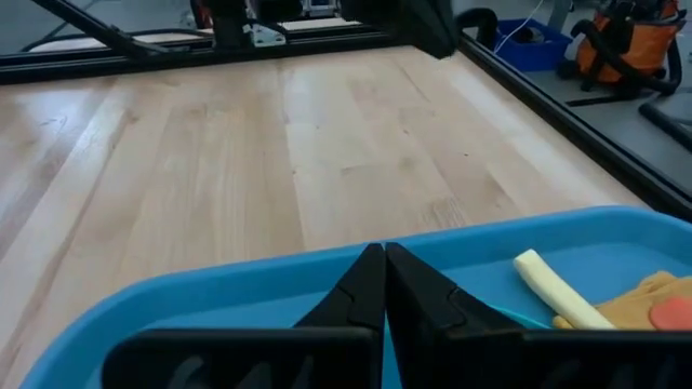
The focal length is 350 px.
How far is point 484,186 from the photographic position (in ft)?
1.061

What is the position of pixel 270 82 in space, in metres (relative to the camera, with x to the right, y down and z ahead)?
(-0.110, -0.164, 0.496)

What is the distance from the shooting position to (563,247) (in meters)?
0.265

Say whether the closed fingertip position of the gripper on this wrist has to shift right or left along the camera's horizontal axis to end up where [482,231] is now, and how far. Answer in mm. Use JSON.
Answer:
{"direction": "right", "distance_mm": 88}

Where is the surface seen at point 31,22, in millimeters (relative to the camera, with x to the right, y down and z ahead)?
(-2490, -1383, 2729)

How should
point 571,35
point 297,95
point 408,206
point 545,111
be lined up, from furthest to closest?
1. point 571,35
2. point 297,95
3. point 545,111
4. point 408,206

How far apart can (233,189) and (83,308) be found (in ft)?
0.472

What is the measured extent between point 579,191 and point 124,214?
40.8cm

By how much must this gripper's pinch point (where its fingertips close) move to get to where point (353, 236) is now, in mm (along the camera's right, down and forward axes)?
(-6, 13, 173)

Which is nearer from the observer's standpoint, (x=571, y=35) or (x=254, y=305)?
(x=254, y=305)

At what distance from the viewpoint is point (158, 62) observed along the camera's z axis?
20.90 inches

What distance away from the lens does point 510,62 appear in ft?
8.143

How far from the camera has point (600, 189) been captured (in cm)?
31.6

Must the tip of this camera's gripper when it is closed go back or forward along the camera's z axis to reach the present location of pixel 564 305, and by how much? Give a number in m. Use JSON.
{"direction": "forward", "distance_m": 0.106}

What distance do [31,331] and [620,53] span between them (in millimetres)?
2823

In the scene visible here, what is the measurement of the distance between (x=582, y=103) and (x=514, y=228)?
2.406 m

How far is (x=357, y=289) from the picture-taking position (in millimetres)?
73

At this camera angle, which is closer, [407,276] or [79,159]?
[407,276]

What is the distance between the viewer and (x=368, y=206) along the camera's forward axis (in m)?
0.307

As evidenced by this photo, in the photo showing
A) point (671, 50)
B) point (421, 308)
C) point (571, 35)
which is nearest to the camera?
point (421, 308)

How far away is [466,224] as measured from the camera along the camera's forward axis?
28.9 cm

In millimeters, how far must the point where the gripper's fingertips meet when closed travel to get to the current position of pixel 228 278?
155

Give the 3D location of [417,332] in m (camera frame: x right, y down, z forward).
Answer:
(0.014, 0.027, 0.070)

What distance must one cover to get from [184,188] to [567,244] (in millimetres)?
333

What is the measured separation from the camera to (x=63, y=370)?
0.636 feet

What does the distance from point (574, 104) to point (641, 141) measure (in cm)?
44.8

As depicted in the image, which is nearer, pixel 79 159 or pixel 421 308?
pixel 421 308
